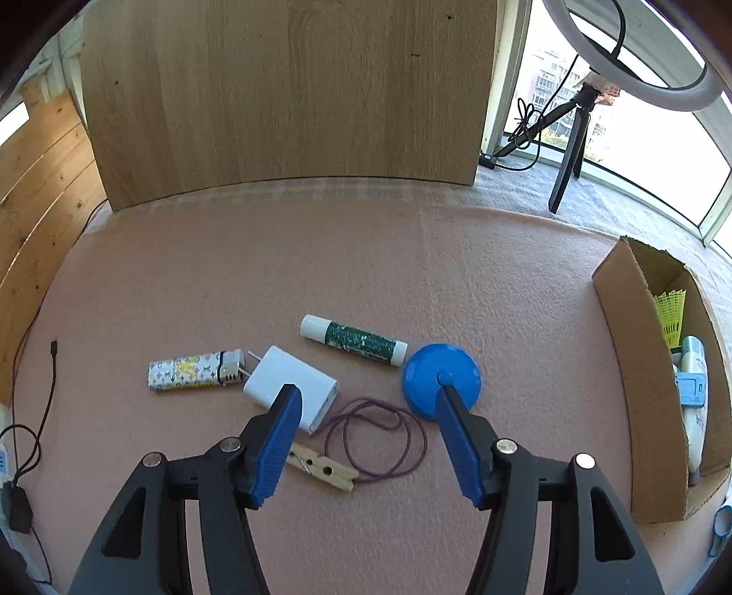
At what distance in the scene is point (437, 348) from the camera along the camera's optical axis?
0.176 metres

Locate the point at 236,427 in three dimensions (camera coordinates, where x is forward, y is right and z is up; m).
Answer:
(0.159, -0.085, -0.071)

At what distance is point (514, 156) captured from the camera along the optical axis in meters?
0.348

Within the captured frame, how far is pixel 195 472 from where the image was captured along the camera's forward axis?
6.4cm

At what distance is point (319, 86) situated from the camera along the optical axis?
8.54 inches

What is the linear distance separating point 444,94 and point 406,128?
0.059 metres

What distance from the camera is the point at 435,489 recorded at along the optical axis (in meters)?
0.142

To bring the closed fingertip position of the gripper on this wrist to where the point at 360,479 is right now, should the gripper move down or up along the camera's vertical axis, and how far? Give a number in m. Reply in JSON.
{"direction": "down", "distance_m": 0.058}

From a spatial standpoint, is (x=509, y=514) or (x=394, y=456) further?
(x=394, y=456)

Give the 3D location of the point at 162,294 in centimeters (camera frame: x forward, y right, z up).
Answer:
(21.2, -19.1, 2.1)

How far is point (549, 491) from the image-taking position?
5.9 centimetres

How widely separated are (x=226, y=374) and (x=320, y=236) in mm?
144

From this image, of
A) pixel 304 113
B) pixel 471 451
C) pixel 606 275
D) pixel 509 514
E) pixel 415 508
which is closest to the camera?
pixel 509 514

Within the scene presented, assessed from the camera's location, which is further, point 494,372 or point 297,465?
point 494,372

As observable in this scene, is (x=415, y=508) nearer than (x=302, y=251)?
Yes

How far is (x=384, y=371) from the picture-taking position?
18.2 cm

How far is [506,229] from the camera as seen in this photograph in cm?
25.7

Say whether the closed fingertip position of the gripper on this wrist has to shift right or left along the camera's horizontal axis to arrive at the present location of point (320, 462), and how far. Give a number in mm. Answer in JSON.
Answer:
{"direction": "left", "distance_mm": 27}

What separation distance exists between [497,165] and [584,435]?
13.91 inches

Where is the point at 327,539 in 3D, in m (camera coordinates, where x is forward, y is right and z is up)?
(0.125, -0.023, -0.129)

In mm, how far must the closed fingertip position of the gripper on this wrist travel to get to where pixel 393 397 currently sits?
48

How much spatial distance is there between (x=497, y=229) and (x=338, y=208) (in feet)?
0.535

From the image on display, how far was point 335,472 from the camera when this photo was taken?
0.138m

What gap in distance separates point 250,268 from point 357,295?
3.83 inches

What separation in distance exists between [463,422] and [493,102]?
1.368 feet

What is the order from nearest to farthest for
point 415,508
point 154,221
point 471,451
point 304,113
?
point 471,451 → point 415,508 → point 304,113 → point 154,221

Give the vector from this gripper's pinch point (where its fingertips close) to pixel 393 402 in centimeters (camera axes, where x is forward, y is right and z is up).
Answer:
(4.1, 1.5, -1.7)
